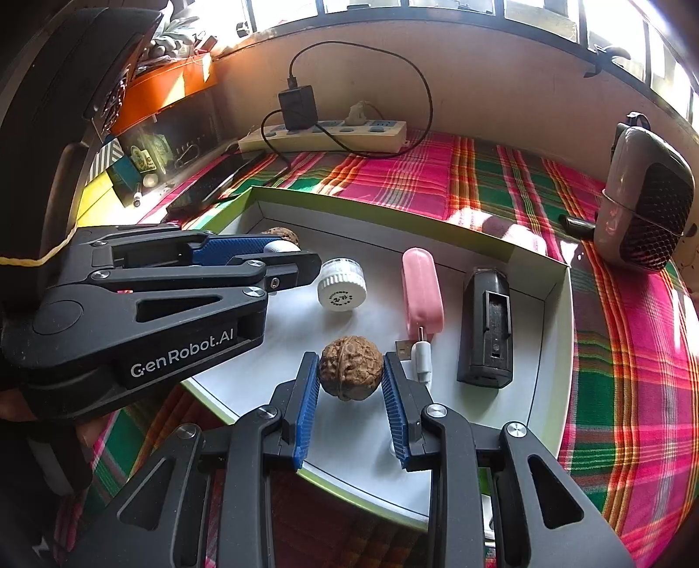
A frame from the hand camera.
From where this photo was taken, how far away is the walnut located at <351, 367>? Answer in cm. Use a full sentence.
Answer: Along the camera's viewing axis, the walnut located at <351, 367> is 10.4cm out.
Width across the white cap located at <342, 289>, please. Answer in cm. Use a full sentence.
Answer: A gripper closing on the white cap located at <342, 289> needs an opening of about 2.6cm.
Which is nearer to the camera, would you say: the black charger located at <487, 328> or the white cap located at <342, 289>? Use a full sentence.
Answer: Of the black charger located at <487, 328> and the white cap located at <342, 289>, the camera is closer to the black charger.
